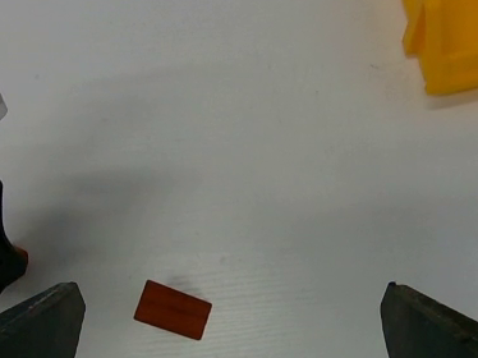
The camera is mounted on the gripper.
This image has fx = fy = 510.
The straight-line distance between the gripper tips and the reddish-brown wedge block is 22.0 cm.
